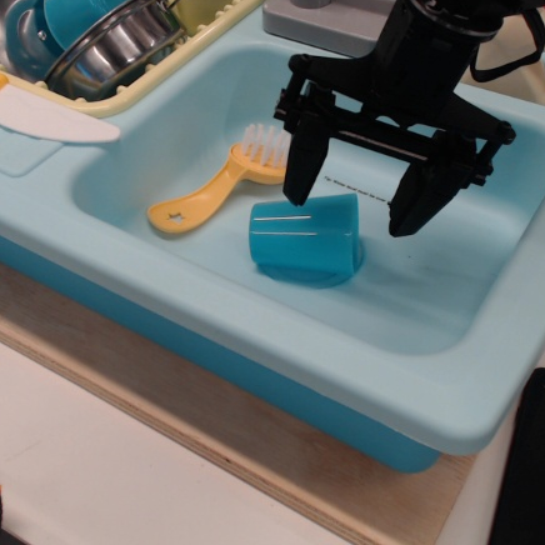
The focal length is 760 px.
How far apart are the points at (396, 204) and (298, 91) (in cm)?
8.4
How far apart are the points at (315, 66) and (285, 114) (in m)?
0.025
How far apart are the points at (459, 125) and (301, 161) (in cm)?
6.8
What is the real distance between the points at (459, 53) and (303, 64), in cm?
6.3
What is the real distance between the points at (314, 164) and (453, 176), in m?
0.060
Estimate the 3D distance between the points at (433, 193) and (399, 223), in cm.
2.8
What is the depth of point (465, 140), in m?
0.333
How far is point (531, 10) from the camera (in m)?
0.284
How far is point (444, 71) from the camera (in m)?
0.299
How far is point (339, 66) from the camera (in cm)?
32.1
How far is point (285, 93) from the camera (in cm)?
32.6
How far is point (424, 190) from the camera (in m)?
0.338
